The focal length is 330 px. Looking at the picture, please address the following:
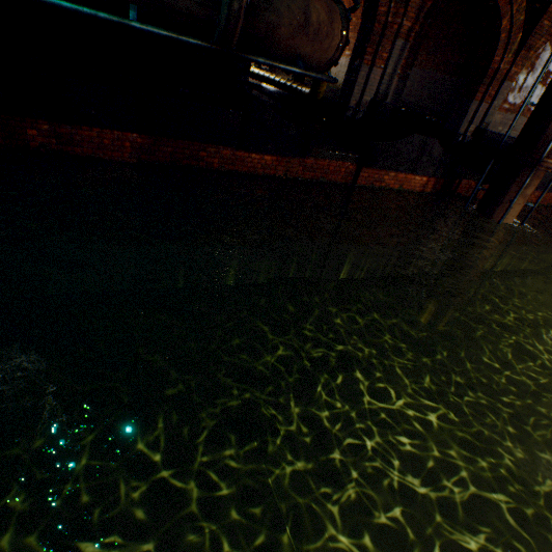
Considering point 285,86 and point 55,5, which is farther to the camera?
point 285,86

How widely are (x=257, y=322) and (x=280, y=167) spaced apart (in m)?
3.92

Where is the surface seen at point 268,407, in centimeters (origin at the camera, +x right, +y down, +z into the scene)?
(-17, 285, 722)

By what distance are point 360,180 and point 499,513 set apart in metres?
7.76

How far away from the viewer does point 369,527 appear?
5.83 metres

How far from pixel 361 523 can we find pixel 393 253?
298 inches

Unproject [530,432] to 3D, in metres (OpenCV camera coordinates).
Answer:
(6.57, 4.03, 8.58)

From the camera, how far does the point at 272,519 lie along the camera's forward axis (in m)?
5.43

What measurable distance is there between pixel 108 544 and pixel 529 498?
25.9 feet

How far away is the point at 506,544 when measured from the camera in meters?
6.01

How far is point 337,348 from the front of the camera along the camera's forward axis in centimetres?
907

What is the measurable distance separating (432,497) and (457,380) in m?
3.95

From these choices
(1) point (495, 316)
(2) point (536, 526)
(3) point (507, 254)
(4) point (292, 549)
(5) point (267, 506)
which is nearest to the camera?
(4) point (292, 549)

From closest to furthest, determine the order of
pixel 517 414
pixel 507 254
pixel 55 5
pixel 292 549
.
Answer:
pixel 55 5 → pixel 292 549 → pixel 517 414 → pixel 507 254

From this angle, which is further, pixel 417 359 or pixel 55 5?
pixel 417 359

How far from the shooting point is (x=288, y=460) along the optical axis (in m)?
6.34

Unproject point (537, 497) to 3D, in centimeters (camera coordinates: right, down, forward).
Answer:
(541, 458, 688)

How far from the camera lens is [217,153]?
6787 millimetres

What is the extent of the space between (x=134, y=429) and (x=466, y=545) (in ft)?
20.7

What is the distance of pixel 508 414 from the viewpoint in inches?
351

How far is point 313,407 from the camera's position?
300 inches

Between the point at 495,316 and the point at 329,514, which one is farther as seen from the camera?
the point at 495,316

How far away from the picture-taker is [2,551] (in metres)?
4.52
